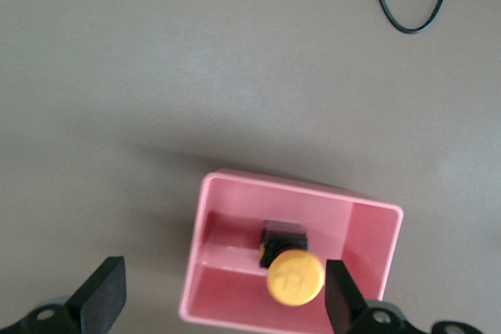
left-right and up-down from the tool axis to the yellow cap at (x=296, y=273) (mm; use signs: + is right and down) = 43, 37
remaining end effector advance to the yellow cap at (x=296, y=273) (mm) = 64
